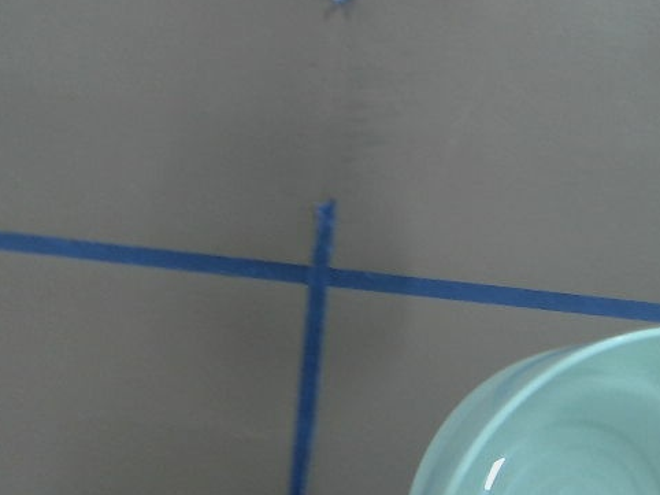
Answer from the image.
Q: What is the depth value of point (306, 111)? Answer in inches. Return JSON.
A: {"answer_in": 13.7}
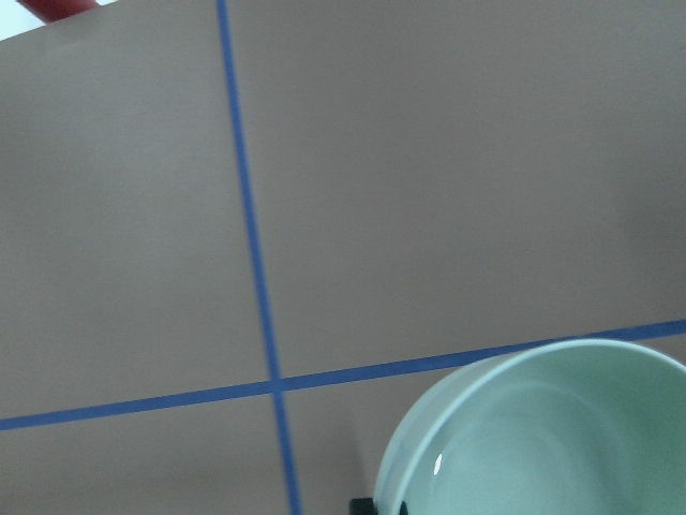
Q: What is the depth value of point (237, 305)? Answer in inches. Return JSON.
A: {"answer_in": 16.2}
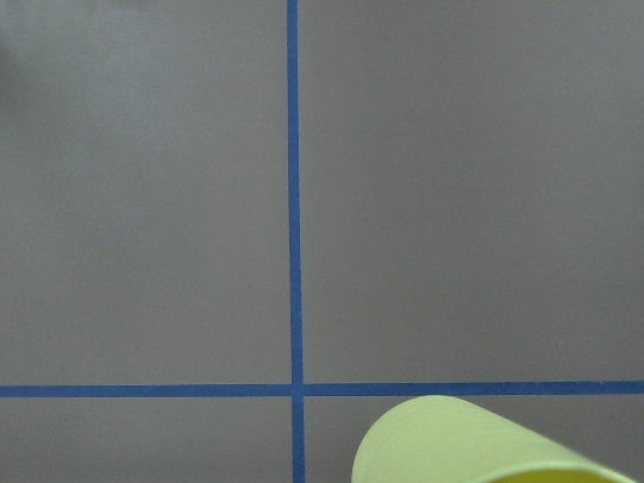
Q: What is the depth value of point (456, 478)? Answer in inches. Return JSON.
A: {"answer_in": 5.7}
